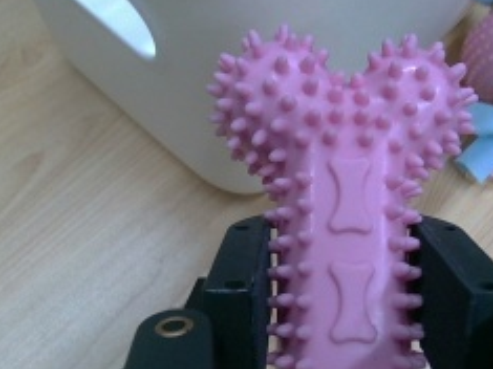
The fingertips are 11.8 centimetres off the table.
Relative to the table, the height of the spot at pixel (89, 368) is 0.0 centimetres.
